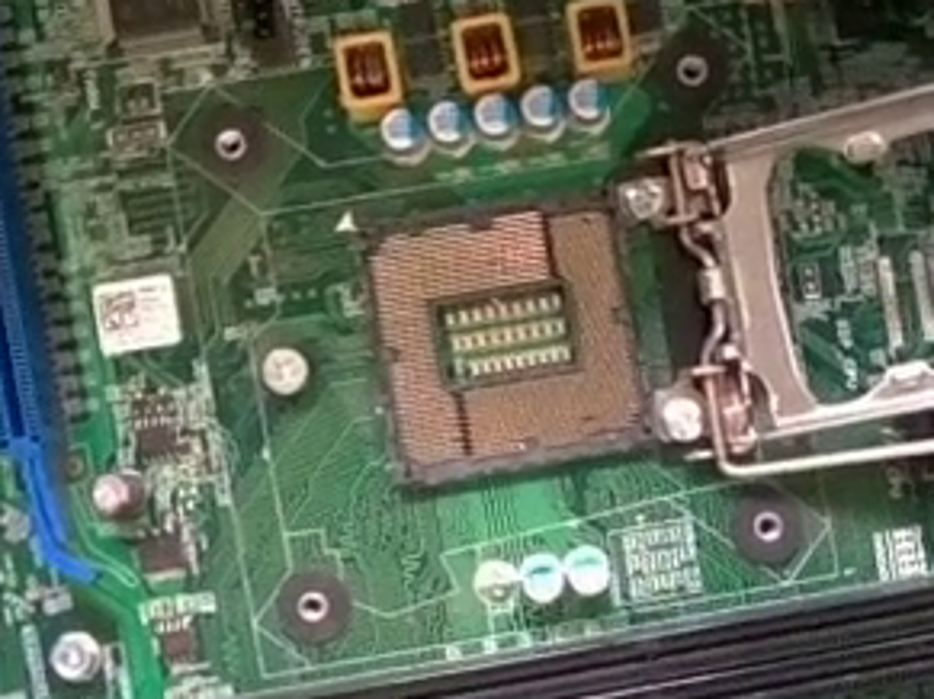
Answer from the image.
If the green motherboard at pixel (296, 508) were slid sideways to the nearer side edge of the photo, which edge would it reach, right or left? left
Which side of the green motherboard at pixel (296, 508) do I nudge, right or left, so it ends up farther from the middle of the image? right
